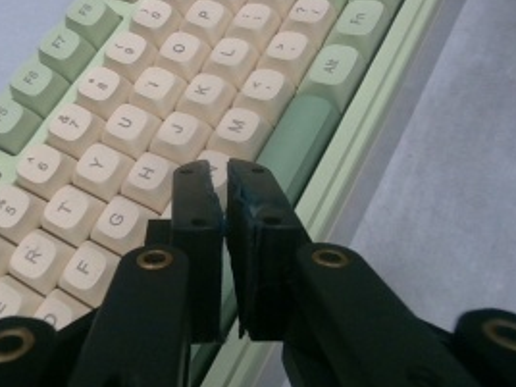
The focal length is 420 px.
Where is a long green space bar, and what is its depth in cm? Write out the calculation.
Position in the image: (293, 137)
Edges: (273, 132), (318, 155)
Span in the image = sqrt((318 - 273)^2 + (155 - 132)^2) = 51 px
Physical span ≈ 1.7 cm
Distance from the camera = focal length * physical span / span in the image = 420 * 1.7 / 51 = 14.0 cm
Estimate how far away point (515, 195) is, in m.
0.141
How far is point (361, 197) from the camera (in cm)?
15.2
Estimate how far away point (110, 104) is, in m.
0.157
